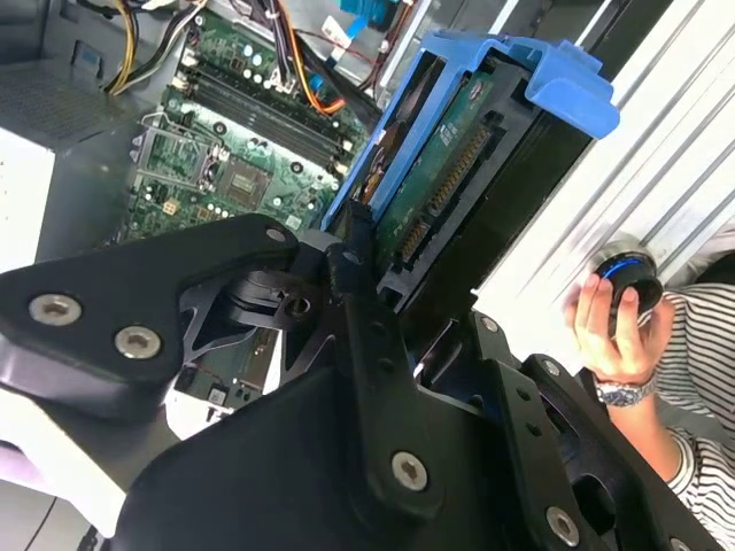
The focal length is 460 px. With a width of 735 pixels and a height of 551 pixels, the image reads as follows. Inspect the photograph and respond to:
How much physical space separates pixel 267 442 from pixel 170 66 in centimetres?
40.6

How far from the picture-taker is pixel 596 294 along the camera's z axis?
0.459 metres

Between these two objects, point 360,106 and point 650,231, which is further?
point 650,231

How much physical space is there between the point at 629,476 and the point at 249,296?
0.087m

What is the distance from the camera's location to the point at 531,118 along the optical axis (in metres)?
0.102

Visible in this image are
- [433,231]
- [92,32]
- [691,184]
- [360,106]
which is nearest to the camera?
[433,231]

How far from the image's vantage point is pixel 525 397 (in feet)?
0.309

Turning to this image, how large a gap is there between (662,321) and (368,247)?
0.456 metres

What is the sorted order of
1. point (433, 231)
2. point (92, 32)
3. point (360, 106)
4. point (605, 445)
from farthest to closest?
1. point (92, 32)
2. point (360, 106)
3. point (433, 231)
4. point (605, 445)

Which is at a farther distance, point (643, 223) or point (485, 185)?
point (643, 223)

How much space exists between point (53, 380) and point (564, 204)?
18.53 inches

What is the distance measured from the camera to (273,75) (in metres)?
0.358

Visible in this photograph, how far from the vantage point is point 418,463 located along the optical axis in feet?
0.213

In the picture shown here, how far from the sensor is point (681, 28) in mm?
377

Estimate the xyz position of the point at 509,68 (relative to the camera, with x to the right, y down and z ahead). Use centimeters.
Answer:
(3.4, -4.8, 10.7)

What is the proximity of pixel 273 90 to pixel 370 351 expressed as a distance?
13.81 inches

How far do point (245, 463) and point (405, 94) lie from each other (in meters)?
0.159

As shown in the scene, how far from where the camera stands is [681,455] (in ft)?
2.046

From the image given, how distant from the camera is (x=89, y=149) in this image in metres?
0.312

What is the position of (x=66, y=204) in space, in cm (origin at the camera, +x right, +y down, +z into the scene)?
(-21.1, -4.8, 31.8)

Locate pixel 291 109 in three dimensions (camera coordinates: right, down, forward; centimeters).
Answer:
(-6.3, -13.8, 38.4)

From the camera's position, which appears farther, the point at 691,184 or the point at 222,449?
the point at 691,184

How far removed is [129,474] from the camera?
0.060 meters
